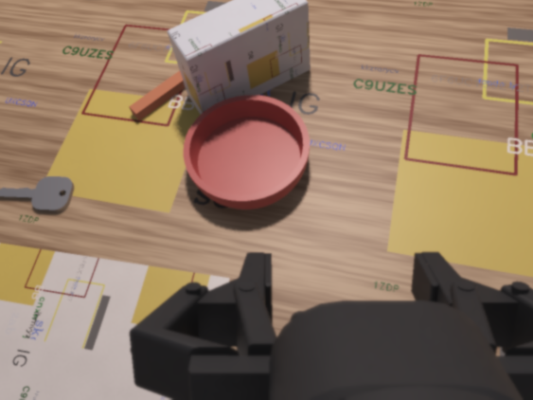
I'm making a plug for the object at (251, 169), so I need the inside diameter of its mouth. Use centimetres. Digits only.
6
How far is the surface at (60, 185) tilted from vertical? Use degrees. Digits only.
89
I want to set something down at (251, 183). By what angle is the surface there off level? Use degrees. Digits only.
0
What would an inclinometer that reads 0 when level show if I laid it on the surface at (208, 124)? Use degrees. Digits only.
80
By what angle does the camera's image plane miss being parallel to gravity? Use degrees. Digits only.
61
